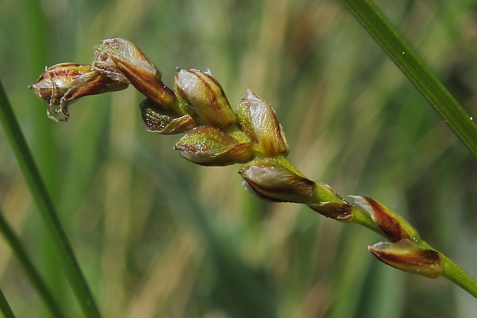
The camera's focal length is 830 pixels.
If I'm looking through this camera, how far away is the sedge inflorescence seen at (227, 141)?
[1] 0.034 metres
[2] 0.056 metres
1
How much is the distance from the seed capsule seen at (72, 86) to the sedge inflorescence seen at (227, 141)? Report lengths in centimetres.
0.7 centimetres
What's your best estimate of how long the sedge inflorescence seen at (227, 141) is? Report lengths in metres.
0.017 metres
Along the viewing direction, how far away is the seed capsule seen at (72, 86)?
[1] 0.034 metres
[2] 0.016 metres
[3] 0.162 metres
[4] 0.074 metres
1
